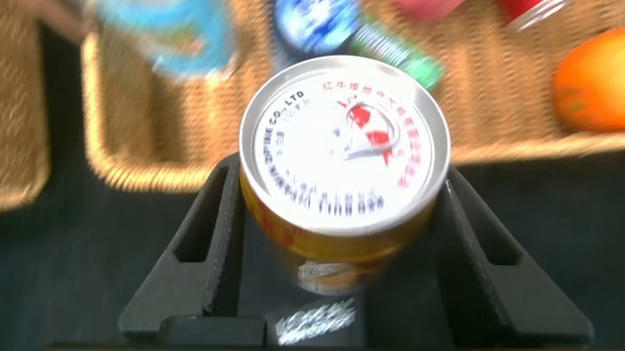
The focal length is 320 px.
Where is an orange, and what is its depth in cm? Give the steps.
Position in the image: (591, 71)
Edge pixels: (589, 40), (589, 130)
Size in the image = 130 − 40 = 90 px
True size ≈ 6.0 cm
Distance from the camera = focal length × true size ÷ size in the image = 320 × 6.0 ÷ 90 = 21.3 cm
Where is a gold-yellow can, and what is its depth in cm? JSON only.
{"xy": [344, 136], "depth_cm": 10.1}
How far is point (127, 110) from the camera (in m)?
0.207
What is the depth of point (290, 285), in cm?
24.9
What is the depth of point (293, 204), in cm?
9.3
